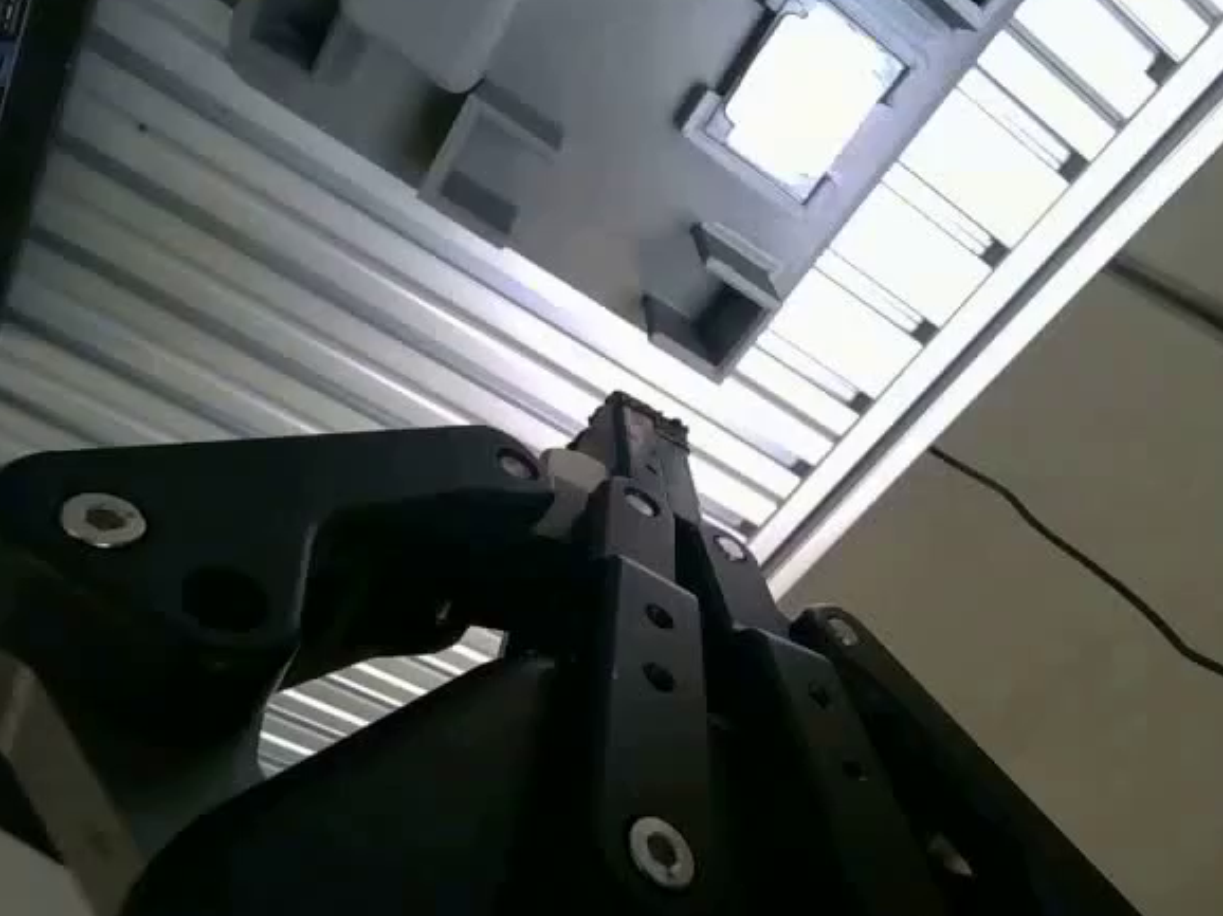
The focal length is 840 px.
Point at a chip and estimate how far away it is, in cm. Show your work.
Pixel: (815, 100)
Opposite edges: (754, 58), (856, 130)
Size in the image = sqrt((856 - 754)^2 + (130 - 58)^2) = 125 px
Physical size: about 4.3 cm
Distance = focal length * physical size / size in the image = 840 * 4.3 / 125 = 28.9 cm
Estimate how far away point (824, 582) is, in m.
1.486
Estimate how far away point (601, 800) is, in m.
0.067
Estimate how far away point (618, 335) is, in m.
0.348
